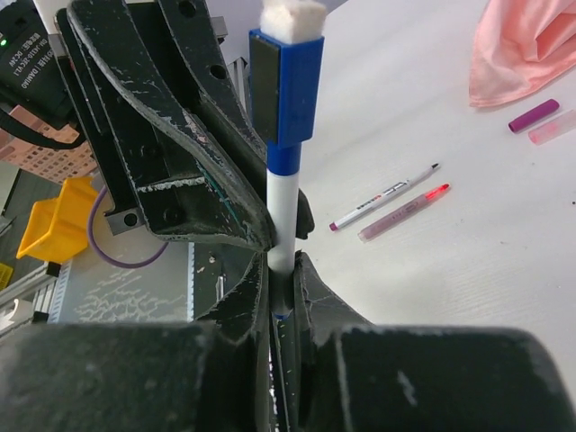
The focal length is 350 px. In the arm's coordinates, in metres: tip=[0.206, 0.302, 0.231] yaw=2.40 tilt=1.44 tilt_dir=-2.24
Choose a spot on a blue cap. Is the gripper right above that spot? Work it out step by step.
Blue cap: pixel (286, 85)
Spot straight below the gripper: (283, 256)
Error right in the picture ≈ 0.047 m
Error up in the picture ≈ -0.001 m
Picture right, in the arm's axes = (cos(yaw), sin(yaw)) = (cos(2.40), sin(2.40)) = (-0.737, 0.675)
Picture up, in the arm's axes = (-sin(yaw), cos(yaw)) = (-0.675, -0.737)
Move = error right × picture right + error up × picture up = 0.047 × (-0.737, 0.675) + (-0.001) × (-0.675, -0.737) = (-0.034, 0.032) m
Target = tip + move = (0.206, 0.302) + (-0.034, 0.032) = (0.172, 0.334) m
Length of the move = √((-0.034)² + 0.032²) = 0.047 m
Lined up (within 0.02 m)? 0.047 ≥ 0.02, so no
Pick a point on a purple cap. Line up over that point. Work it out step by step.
Purple cap: pixel (533, 115)
Spot straight below the gripper: (283, 256)
Error right in the picture ≈ 0.155 m
Error up in the picture ≈ 0.192 m
Picture right, in the arm's axes = (cos(yaw), sin(yaw)) = (cos(2.40), sin(2.40)) = (-0.737, 0.675)
Picture up, in the arm's axes = (-sin(yaw), cos(yaw)) = (-0.675, -0.737)
Move = error right × picture right + error up × picture up = 0.155 × (-0.737, 0.675) + 0.192 × (-0.675, -0.737) = (-0.244, -0.037) m
Target = tip + move = (0.206, 0.302) + (-0.244, -0.037) = (-0.038, 0.265) m
Length of the move = √((-0.244)² + (-0.037)²) = 0.247 m
Lined up to begin with (within 0.02 m)? 0.247 ≥ 0.02, so no
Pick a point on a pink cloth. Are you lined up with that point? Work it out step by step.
Pink cloth: pixel (531, 45)
Spot straight below the gripper: (283, 256)
Error right in the picture ≈ 0.176 m
Error up in the picture ≈ 0.263 m
Picture right, in the arm's axes = (cos(yaw), sin(yaw)) = (cos(2.40), sin(2.40)) = (-0.737, 0.675)
Picture up, in the arm's axes = (-sin(yaw), cos(yaw)) = (-0.675, -0.737)
Move = error right × picture right + error up × picture up = 0.176 × (-0.737, 0.675) + 0.263 × (-0.675, -0.737) = (-0.307, -0.075) m
Target = tip + move = (0.206, 0.302) + (-0.307, -0.075) = (-0.101, 0.227) m
Length of the move = √((-0.307)² + (-0.075)²) = 0.316 m
Lined up (within 0.02 m)? 0.316 ≥ 0.02, so no
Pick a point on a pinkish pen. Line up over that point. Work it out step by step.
Pinkish pen: pixel (405, 209)
Spot straight below the gripper: (283, 256)
Error right in the picture ≈ 0.019 m
Error up in the picture ≈ 0.132 m
Picture right, in the arm's axes = (cos(yaw), sin(yaw)) = (cos(2.40), sin(2.40)) = (-0.737, 0.675)
Picture up, in the arm's axes = (-sin(yaw), cos(yaw)) = (-0.675, -0.737)
Move = error right × picture right + error up × picture up = 0.019 × (-0.737, 0.675) + 0.132 × (-0.675, -0.737) = (-0.103, -0.084) m
Target = tip + move = (0.206, 0.302) + (-0.103, -0.084) = (0.103, 0.218) m
Length of the move = √((-0.103)² + (-0.084)²) = 0.133 m
Lined up to begin with (within 0.02 m)? 0.133 ≥ 0.02, so no
